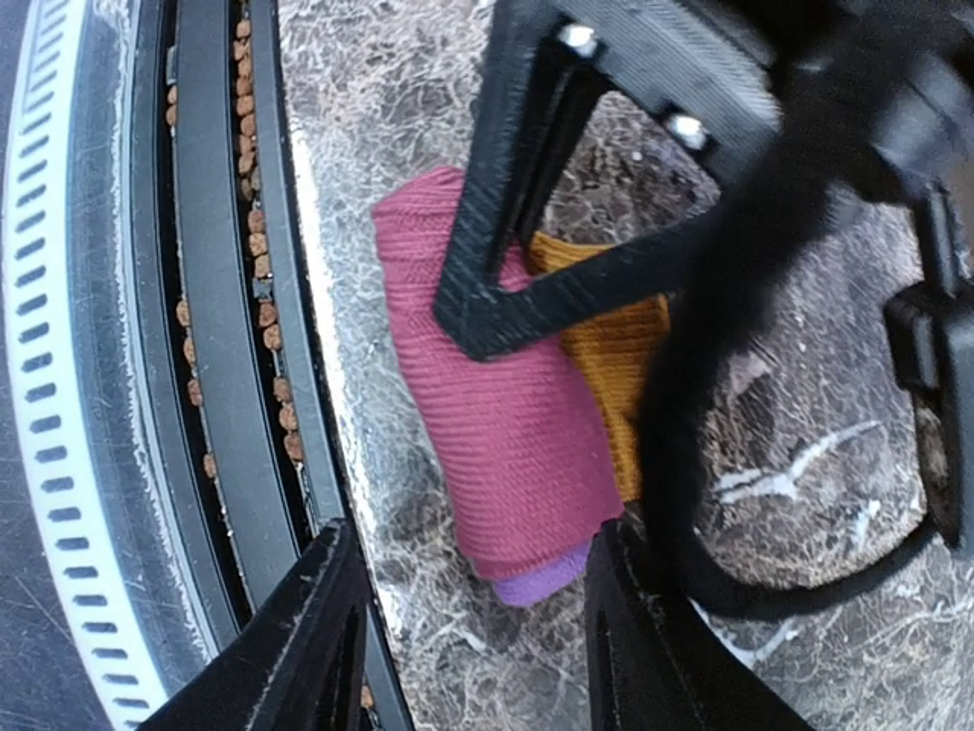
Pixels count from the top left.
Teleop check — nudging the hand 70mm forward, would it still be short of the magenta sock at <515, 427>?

No.

